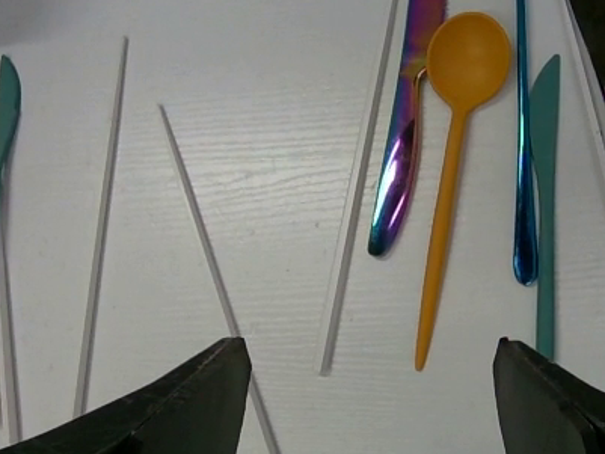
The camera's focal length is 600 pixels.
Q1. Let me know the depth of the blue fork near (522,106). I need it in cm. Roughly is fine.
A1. 29 centimetres

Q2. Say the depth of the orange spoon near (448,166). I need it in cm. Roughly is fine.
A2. 29 centimetres

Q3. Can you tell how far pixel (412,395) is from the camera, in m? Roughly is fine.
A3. 0.28 metres

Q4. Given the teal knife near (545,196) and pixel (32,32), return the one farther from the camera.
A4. pixel (32,32)

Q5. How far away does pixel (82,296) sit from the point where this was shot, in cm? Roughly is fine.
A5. 36 centimetres

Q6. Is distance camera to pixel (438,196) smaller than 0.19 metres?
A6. nope

